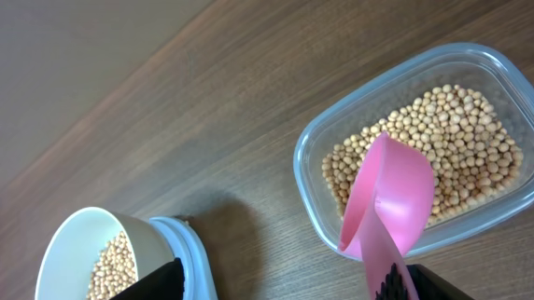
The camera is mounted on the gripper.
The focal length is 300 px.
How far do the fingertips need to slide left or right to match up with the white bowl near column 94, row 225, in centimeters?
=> Something like 22.5 centimeters to the left.
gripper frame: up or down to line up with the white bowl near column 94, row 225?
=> Shift down.
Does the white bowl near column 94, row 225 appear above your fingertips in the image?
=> Yes.
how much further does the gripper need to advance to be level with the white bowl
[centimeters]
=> Approx. 20.4 centimeters.
